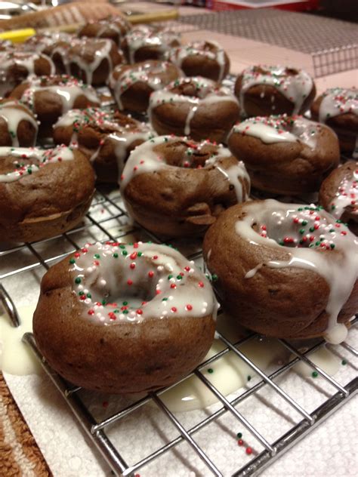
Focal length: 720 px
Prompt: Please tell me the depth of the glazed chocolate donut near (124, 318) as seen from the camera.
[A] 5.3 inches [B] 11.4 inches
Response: [B] 11.4 inches

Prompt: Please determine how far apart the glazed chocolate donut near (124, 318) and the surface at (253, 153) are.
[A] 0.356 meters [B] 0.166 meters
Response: [B] 0.166 meters

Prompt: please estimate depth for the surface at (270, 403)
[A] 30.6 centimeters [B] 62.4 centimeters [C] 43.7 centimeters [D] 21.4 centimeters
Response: [A] 30.6 centimeters

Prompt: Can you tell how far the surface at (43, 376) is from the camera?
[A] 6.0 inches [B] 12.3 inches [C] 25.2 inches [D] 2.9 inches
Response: [B] 12.3 inches

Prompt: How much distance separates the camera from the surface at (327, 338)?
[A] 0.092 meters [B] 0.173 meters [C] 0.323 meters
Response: [C] 0.323 meters

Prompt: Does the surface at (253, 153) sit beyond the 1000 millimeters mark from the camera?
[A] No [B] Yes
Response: [A] No

